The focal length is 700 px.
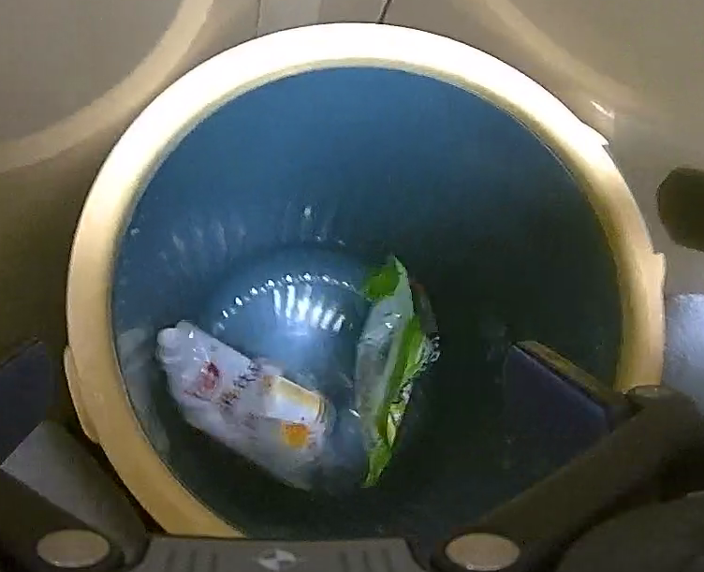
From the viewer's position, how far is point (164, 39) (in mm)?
272

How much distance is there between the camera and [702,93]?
271 mm

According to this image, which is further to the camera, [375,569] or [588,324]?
[588,324]

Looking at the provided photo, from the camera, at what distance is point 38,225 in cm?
29.1

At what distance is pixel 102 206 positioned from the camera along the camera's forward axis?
0.843 feet

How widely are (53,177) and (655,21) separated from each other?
0.862 feet

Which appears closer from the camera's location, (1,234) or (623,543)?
(623,543)

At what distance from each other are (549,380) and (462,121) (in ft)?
0.79

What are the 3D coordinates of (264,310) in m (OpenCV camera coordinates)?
(-0.056, 0.016, 0.452)

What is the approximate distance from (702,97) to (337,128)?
18.1 cm

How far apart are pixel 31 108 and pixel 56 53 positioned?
0.075ft

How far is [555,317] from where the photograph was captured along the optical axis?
0.36 meters

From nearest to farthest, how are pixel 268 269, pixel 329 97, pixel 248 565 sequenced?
pixel 248 565 < pixel 329 97 < pixel 268 269

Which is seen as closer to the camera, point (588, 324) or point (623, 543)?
point (623, 543)

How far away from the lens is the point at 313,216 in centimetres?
43.0

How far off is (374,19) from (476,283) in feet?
0.55

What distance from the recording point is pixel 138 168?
26.4cm

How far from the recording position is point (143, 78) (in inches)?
11.05

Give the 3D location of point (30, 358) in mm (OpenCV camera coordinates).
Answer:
(-57, 14, 116)

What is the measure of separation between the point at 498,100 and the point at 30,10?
0.21m

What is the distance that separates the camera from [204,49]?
0.32 meters

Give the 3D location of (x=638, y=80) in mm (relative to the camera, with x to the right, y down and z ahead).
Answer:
(133, -90, 293)

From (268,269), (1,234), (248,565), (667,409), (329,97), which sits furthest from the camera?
(268,269)
